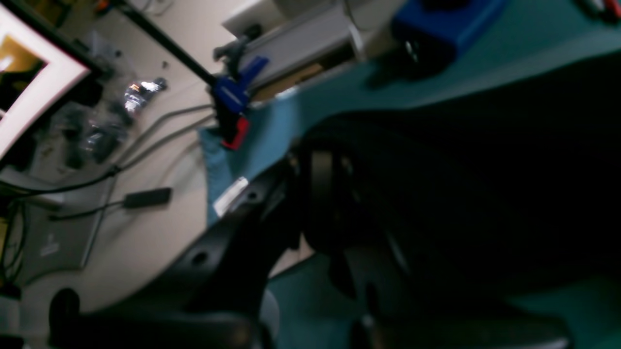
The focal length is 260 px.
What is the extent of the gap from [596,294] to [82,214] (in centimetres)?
81.2

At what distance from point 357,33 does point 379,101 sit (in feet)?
0.459

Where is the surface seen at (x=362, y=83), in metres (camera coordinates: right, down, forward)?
(0.069, -0.138, 0.386)

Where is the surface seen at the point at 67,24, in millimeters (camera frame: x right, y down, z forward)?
(-989, -608, 1027)

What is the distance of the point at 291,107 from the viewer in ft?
1.408

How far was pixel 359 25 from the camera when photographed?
42.2cm

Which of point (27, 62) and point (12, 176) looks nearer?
point (27, 62)

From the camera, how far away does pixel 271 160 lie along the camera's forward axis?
412mm

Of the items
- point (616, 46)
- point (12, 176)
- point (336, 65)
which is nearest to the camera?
point (616, 46)

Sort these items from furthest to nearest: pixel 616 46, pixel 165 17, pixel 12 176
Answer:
pixel 165 17 → pixel 12 176 → pixel 616 46

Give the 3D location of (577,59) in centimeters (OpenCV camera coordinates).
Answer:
(27.9, -12.6, 27.5)

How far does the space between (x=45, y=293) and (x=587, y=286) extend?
853 mm

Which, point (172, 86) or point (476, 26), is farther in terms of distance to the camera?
point (172, 86)

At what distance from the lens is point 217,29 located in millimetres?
559

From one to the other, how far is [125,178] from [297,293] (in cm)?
46.2

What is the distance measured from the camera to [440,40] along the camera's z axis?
31.4cm

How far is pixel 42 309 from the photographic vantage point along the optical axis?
1.698 ft

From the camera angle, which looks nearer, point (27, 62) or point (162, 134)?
point (27, 62)

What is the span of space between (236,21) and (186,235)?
389 mm

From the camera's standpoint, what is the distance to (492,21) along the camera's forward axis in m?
0.323

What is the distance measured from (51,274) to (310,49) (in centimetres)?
69.6

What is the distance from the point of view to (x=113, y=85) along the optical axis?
25.09 inches

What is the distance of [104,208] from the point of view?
0.542 meters
